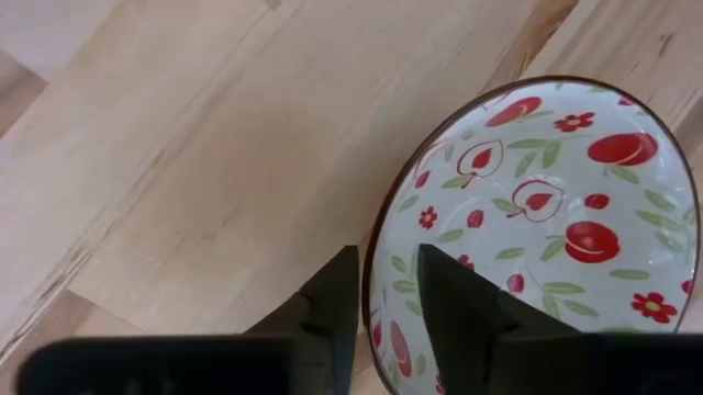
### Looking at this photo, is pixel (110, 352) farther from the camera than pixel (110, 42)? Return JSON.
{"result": false}

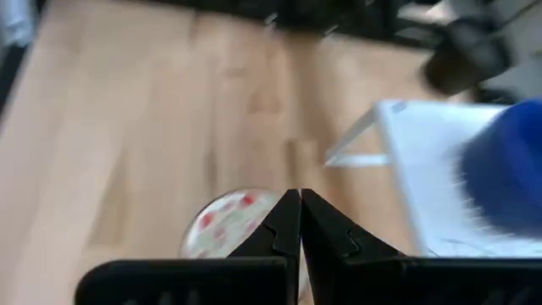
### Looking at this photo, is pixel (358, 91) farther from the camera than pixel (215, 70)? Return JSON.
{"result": true}

